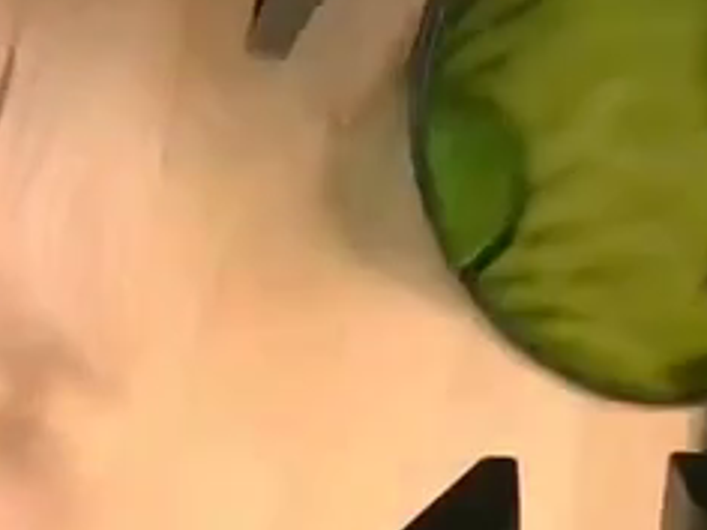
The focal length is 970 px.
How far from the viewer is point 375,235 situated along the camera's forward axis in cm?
30.1

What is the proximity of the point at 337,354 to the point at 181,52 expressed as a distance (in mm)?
98

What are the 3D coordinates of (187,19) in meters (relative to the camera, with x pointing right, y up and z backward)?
(-0.045, 0.069, -0.291)

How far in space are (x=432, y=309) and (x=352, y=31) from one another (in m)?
0.088

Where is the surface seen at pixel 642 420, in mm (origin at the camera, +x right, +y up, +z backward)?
(100, -54, -322)

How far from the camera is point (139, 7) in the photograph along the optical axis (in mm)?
288

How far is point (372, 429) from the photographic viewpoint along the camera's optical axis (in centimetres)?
30.0

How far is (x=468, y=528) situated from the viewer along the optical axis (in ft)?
0.270

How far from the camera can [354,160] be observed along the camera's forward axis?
0.300 meters

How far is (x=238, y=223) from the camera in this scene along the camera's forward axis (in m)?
0.293

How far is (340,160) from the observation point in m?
0.299

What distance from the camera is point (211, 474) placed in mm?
291

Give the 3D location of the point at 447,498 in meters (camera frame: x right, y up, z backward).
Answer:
(0.009, -0.022, -0.092)

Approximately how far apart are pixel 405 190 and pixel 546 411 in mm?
86

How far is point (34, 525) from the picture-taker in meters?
0.280

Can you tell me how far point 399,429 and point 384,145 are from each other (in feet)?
0.289
